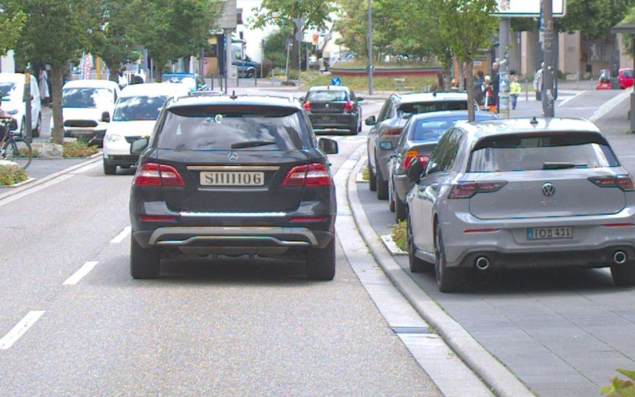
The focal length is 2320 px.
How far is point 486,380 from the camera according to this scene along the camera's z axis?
546 inches

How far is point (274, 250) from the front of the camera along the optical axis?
20873 mm

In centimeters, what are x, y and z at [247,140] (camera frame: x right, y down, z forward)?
(-62, -51, 2075)

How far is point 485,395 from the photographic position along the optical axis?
13099 mm

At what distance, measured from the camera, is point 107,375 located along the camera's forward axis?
14.0m

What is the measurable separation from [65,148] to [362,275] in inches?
1241

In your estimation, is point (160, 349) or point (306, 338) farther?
point (306, 338)

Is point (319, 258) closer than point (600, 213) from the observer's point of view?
No

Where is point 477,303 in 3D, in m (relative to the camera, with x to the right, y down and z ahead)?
(1.29, 0.84, 18.76)

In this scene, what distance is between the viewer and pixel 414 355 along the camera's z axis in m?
15.3

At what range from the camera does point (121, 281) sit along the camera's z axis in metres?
21.4

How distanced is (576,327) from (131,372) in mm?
4026

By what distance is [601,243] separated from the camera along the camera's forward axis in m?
19.0

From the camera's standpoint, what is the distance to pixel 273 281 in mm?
21527

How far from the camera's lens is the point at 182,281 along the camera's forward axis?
70.2 feet

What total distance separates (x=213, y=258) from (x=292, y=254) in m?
0.84

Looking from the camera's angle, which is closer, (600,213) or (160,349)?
(160,349)

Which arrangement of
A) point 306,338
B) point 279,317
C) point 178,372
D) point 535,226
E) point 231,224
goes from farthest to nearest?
point 231,224 > point 535,226 > point 279,317 > point 306,338 > point 178,372

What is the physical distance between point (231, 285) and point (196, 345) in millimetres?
5392

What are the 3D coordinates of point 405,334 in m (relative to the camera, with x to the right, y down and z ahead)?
(0.63, 0.97, 16.70)

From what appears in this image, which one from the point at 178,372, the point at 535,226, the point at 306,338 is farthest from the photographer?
the point at 535,226

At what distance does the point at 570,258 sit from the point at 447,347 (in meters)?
3.68

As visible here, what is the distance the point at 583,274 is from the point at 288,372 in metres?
5.68
